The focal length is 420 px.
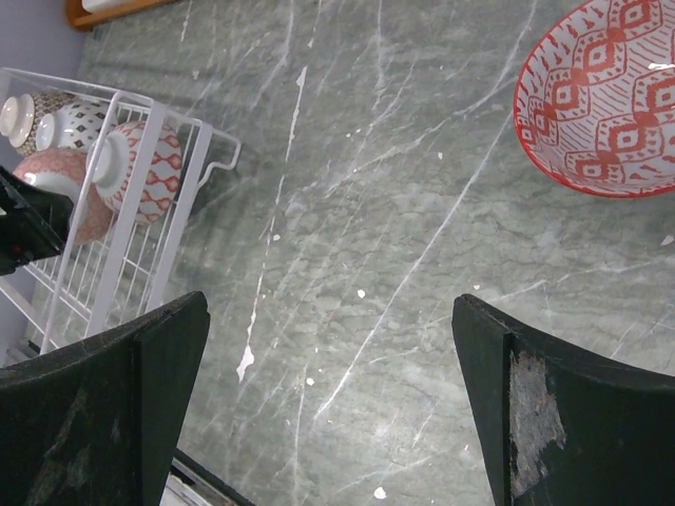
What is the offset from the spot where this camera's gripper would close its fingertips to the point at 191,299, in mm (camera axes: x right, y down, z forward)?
(-46, -1, -18)

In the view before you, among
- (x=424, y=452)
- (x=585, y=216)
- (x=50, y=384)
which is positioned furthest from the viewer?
(x=424, y=452)

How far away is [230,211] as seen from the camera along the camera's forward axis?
0.45 m

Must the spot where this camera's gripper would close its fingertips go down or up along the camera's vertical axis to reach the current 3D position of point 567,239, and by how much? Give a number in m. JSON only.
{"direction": "up", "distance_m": 0.024}

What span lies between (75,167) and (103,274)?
160mm

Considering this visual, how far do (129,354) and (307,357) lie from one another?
0.972ft

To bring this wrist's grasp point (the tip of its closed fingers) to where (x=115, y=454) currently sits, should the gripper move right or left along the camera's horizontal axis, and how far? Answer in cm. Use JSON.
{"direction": "left", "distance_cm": 4.6}

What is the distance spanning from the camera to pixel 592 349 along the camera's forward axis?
0.26m

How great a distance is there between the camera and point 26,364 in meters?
0.08

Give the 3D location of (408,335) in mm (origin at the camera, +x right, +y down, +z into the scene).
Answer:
(50, 68, 330)

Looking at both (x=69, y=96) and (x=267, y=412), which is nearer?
(x=267, y=412)

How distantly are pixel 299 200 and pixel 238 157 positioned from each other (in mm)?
104

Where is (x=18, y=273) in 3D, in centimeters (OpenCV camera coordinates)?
(-55.3, 4.0, 69.4)

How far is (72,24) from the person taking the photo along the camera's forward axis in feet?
2.17

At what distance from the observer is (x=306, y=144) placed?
407 millimetres

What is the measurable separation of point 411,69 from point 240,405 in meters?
0.36

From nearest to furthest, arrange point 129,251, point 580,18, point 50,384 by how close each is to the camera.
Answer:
point 50,384, point 580,18, point 129,251

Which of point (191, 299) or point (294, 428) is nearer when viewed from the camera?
point (191, 299)

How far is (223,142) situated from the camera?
471mm

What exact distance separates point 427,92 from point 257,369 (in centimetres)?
30.1

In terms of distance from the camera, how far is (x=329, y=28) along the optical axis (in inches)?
16.03

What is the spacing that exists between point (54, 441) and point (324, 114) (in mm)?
369

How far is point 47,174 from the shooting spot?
1.446 feet

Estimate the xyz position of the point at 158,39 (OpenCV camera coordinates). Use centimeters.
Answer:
(-25.9, -29.2, 56.9)

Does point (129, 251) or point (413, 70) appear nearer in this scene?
point (413, 70)

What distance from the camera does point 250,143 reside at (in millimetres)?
449

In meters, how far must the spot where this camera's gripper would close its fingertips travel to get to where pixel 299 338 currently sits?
0.25
